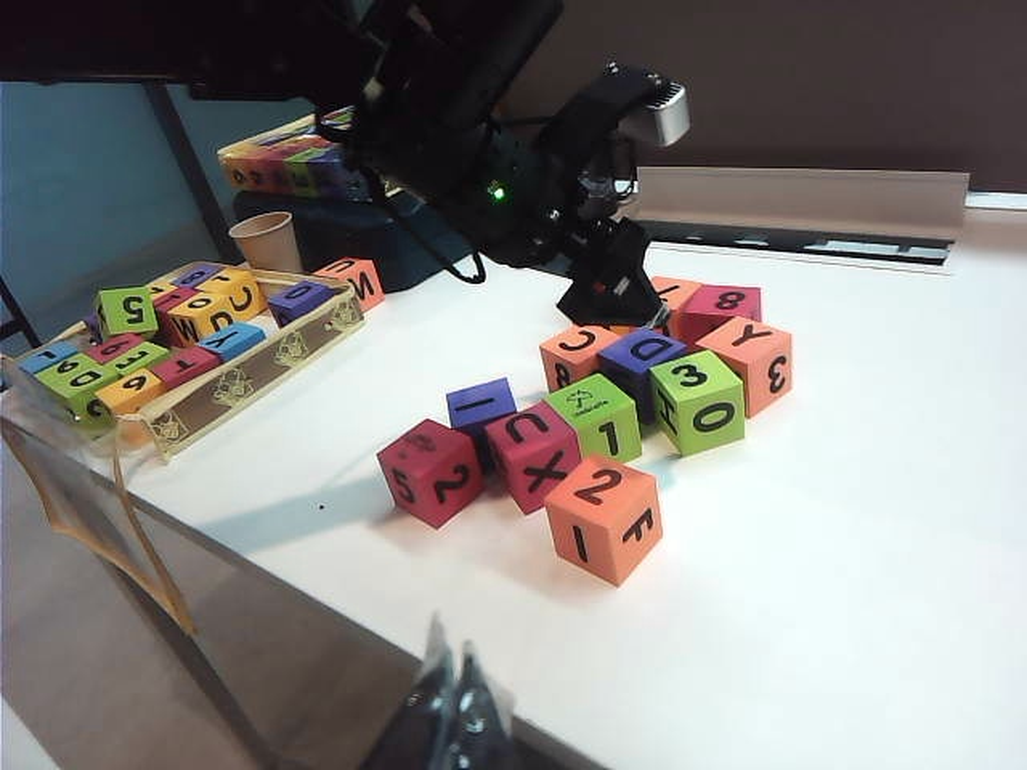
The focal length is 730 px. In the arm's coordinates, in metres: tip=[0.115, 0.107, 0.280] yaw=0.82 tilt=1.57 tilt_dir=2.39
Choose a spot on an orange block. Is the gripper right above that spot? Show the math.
Orange block: at (604, 509)
Going straight down, the gripper lands: below the image
Offset right in the image: about 0.011 m
Offset up in the image: about 0.268 m
Image right, in the arm's axes = (cos(yaw), sin(yaw)) = (cos(0.82), sin(0.82)) = (0.682, 0.731)
Image up, in the arm's axes = (-sin(yaw), cos(yaw)) = (-0.731, 0.682)
Move = offset right * image right + offset up * image up = 0.011 * (0.682, 0.731) + 0.268 * (-0.731, 0.682) = (-0.188, 0.191) m
New position = tip + move = (0.115, 0.107) + (-0.188, 0.191) = (-0.073, 0.298) m
Length of the move = sqrt((-0.188)^2 + 0.191^2) = 0.268 m
Lined up (within 0.02 m)? 0.268 >= 0.02, so no
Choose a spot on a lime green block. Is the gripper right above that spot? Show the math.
Lime green block: at (697, 393)
Going straight down, the gripper lands: below the image
Offset right in the image: about 0.085 m
Offset up in the image: about 0.373 m
Image right, in the arm's axes = (cos(yaw), sin(yaw)) = (cos(0.82), sin(0.82)) = (0.682, 0.731)
Image up, in the arm's axes = (-sin(yaw), cos(yaw)) = (-0.731, 0.682)
Move = offset right * image right + offset up * image up = 0.085 * (0.682, 0.731) + 0.373 * (-0.731, 0.682) = (-0.215, 0.317) m
New position = tip + move = (0.115, 0.107) + (-0.215, 0.317) = (-0.100, 0.424) m
Length of the move = sqrt((-0.215)^2 + 0.317^2) = 0.383 m
Lined up (within 0.02 m)? 0.383 >= 0.02, so no
